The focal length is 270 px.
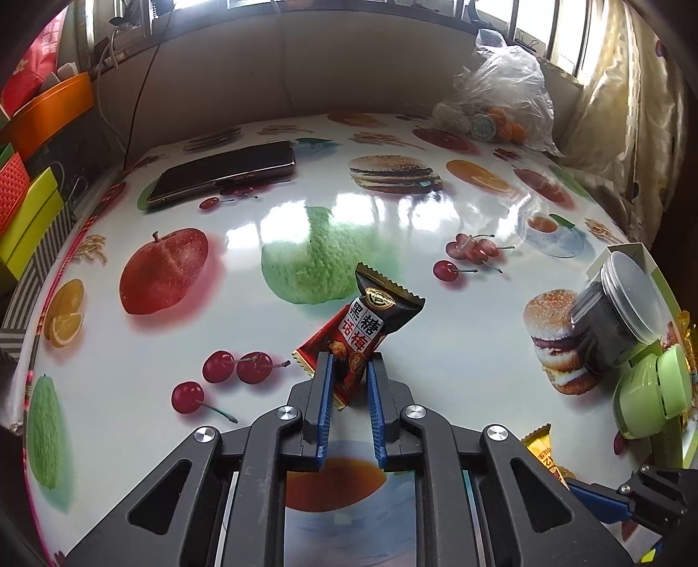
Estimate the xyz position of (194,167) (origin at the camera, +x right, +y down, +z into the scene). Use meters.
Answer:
(-0.170, -0.140, 0.240)

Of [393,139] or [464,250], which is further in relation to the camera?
[393,139]

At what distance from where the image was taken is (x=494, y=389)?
12.4cm

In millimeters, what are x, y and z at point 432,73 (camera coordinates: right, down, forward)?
(155, -402, 351)

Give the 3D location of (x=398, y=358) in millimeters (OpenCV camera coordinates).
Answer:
(27, 34, 135)

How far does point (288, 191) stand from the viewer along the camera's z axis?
0.219 metres

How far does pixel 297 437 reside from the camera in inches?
2.81

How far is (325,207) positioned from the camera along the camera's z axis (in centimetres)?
20.5

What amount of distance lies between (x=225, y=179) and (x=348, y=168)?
122mm

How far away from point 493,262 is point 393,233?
79mm

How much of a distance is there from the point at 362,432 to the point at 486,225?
7.51 inches

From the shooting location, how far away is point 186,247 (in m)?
0.177

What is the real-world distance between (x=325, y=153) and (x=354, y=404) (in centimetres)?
25.7

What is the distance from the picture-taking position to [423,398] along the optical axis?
12.2 cm

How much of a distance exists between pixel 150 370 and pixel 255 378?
68mm

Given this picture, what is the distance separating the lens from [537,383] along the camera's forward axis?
12.4cm

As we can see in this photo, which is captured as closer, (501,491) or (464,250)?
(501,491)

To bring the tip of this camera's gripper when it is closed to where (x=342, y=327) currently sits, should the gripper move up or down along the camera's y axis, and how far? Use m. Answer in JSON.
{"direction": "up", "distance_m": 0.019}

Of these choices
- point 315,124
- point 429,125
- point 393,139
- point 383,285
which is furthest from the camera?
point 429,125

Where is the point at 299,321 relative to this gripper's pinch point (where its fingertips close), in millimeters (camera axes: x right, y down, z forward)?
(-26, -19, 15)

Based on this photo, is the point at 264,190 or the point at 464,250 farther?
the point at 264,190

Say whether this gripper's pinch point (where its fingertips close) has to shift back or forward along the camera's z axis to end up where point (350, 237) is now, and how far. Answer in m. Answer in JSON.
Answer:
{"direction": "forward", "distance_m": 0.055}

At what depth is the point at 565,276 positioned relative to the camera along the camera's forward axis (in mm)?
176

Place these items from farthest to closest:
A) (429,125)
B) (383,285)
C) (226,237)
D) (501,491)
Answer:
(429,125), (226,237), (383,285), (501,491)

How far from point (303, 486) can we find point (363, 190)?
0.219m

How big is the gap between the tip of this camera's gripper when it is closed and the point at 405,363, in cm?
3.1

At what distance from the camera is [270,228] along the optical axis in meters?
0.189
